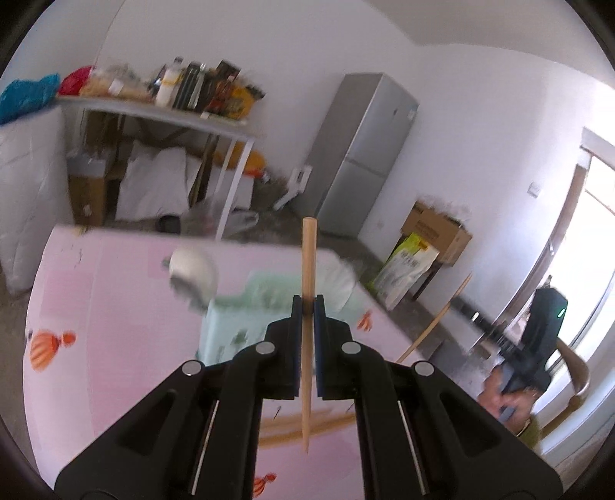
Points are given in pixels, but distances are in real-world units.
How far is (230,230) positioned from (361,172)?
1431mm

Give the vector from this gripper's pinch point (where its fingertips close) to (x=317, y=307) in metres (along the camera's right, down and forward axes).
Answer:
(0.004, -0.006, -0.023)

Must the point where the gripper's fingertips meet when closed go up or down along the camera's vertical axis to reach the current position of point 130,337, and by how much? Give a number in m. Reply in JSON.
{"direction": "down", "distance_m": 0.090}

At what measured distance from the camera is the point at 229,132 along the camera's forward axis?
87.4 centimetres

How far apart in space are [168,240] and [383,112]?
2119 mm

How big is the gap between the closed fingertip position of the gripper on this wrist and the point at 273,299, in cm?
14.8

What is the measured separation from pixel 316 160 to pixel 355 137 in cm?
53.4

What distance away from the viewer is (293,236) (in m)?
2.003

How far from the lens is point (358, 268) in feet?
6.527

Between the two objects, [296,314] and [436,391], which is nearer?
[436,391]

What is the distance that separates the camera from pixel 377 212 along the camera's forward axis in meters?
2.497

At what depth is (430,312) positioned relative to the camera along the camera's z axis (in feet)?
6.079

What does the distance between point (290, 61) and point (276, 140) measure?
87.3 centimetres

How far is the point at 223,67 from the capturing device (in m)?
1.324

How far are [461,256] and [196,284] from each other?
6.689 ft

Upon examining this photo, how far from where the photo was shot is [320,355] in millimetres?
77

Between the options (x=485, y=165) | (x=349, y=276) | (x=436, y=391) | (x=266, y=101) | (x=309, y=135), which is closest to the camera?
(x=436, y=391)

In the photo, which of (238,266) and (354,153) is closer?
(238,266)

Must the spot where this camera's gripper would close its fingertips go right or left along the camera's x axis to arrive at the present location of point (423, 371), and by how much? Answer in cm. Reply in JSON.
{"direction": "right", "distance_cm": 3.7}

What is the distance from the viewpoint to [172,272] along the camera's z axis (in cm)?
19.0

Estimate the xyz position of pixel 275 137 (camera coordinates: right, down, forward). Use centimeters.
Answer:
(-34.5, -109.1, 220.4)

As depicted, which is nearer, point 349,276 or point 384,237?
point 349,276

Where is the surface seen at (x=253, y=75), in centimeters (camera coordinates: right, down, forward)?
(-52.3, -159.0, 174.0)

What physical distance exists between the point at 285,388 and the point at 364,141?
2203 mm

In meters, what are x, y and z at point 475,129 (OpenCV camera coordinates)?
(1.553, -1.079, 1.596)

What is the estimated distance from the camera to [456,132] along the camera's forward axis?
5.773 feet

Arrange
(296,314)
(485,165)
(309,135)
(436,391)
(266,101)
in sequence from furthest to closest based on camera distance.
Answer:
(309,135) > (266,101) > (485,165) > (296,314) > (436,391)
